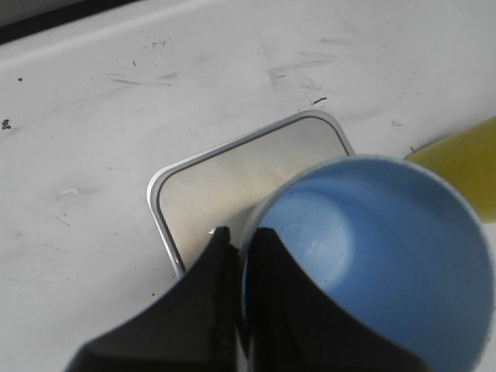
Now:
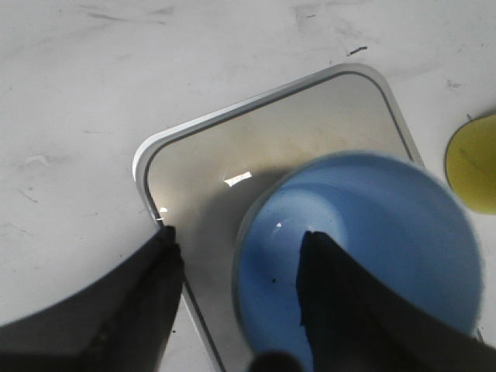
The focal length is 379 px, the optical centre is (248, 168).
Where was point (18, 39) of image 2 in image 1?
[57, 100]
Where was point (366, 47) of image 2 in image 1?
[326, 98]
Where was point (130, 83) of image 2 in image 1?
[143, 130]
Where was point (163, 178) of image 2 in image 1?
[171, 199]
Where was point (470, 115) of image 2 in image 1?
[413, 148]
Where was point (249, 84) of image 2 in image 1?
[236, 128]
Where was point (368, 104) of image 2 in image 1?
[326, 140]
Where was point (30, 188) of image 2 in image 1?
[65, 214]
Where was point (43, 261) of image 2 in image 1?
[74, 273]
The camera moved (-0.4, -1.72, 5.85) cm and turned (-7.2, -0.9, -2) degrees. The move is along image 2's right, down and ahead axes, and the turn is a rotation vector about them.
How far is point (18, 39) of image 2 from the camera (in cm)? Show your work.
In image 1: (57, 100)
Lens distortion: small
With the camera's turn undone = (57, 100) rotated by (7.2, 0.9, 2) degrees = (62, 43)
Parallax in x = 62 - 18 = 44 px
Pixels from centre = 62 - 248 = -186 px
Depth = (focal length * move right - pixels from centre * move ahead) / parallax = (379 * (-0.4) - (-186) * 5.85) / 44 = (-151.6 - (-1088.1)) / 44 = 936.5 / 44 = 21.3 cm
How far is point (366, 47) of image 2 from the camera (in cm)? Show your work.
In image 1: (326, 98)
Lens distortion: small
With the camera's turn undone = (326, 98) rotated by (7.2, 0.9, 2) degrees = (338, 50)
Parallax in x = 338 - 366 = -28 px
Pixels from centre = 338 - 248 = 90 px
Depth = (focal length * move right - pixels from centre * move ahead) / parallax = (379 * (-0.4) - 90 * 5.85) / (-28) = (-151.6 - 526.5) / (-28) = -678.1 / (-28) = 24.2 cm
